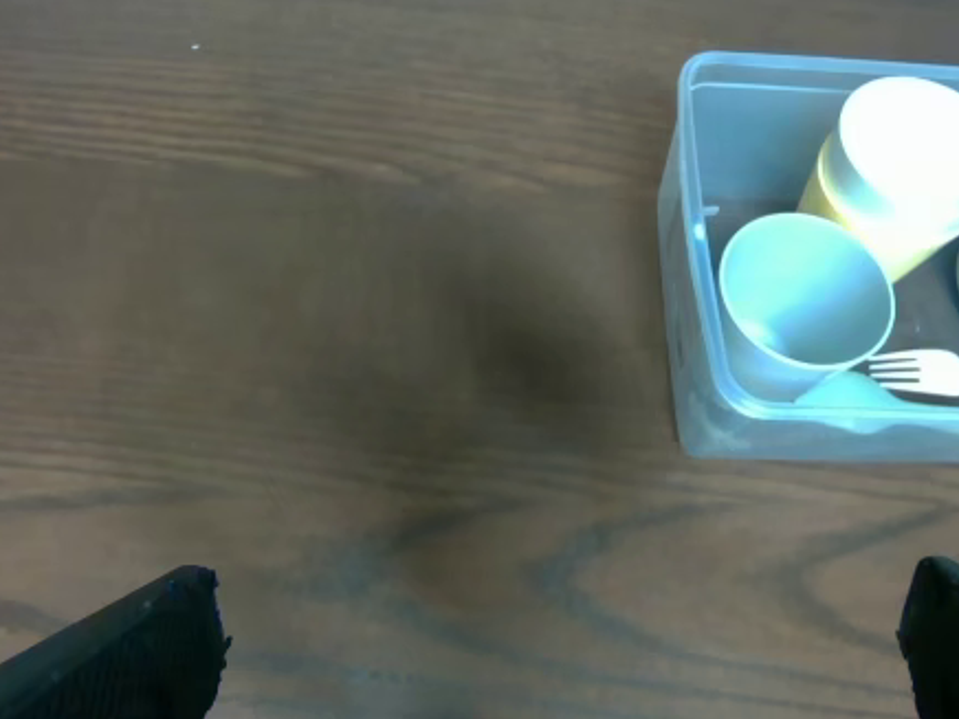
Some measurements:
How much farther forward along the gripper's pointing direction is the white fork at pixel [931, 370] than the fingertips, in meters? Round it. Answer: 0.26 m
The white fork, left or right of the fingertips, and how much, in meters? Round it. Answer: Right by 0.20 m
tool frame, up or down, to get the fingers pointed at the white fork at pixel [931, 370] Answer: Down
